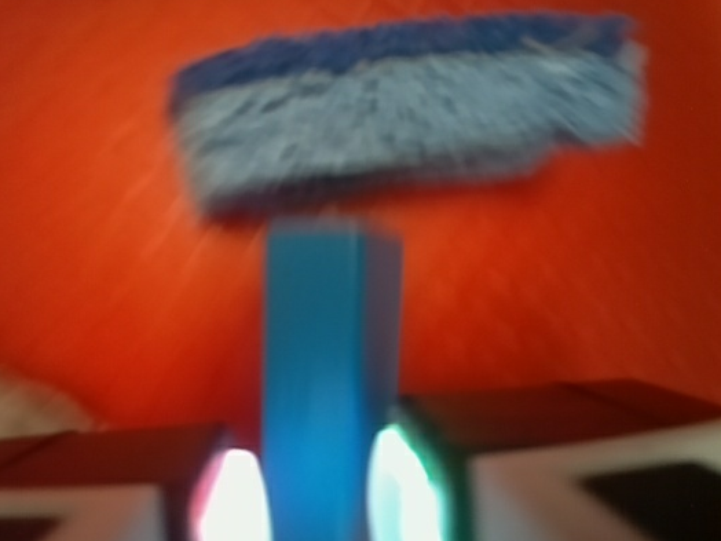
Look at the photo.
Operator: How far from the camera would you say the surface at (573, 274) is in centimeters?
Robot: 10.6 centimeters
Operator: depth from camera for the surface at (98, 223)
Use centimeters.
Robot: 8.5 centimeters
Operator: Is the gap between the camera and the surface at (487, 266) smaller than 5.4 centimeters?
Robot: no
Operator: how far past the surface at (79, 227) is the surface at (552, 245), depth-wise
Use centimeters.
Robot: 2.1 centimeters
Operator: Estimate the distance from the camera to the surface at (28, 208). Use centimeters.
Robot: 8.2 centimeters
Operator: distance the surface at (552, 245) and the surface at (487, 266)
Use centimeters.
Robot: 1.6 centimeters
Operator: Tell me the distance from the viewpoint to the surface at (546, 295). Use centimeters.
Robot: 10.5 centimeters
